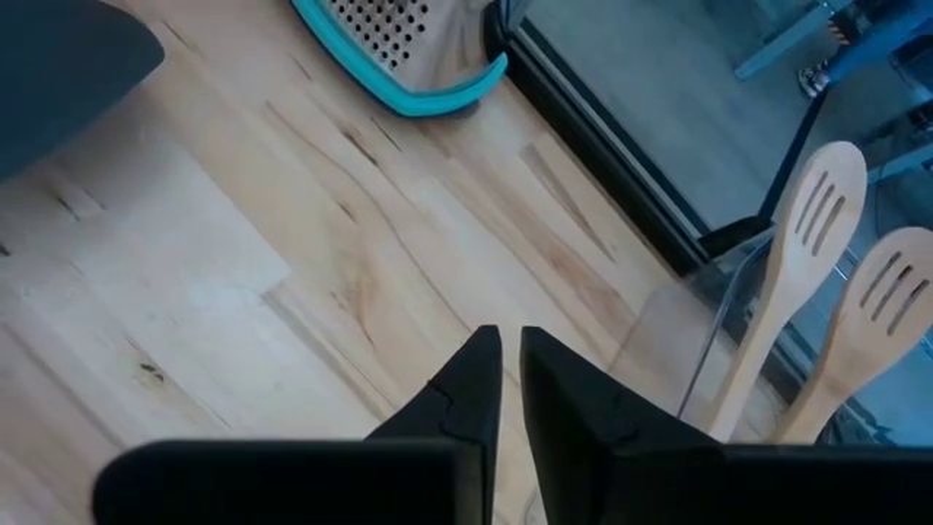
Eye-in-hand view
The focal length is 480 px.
Question: how much left or right till im lined up with the grater at pixel (x=403, y=43)
1: right by 0.045 meters
2: left by 0.045 meters
Answer: 2: left by 0.045 meters

Question: vertical offset, wrist-cam image, gripper line to the grater at pixel (x=403, y=43)
1: down by 0.078 meters
2: up by 0.078 meters
Answer: 2: up by 0.078 meters

Question: How far must the jaws travel forward to reach the level of the grater at pixel (x=403, y=43)?
1: 0.185 meters
2: 0.108 meters
Answer: 1: 0.185 meters

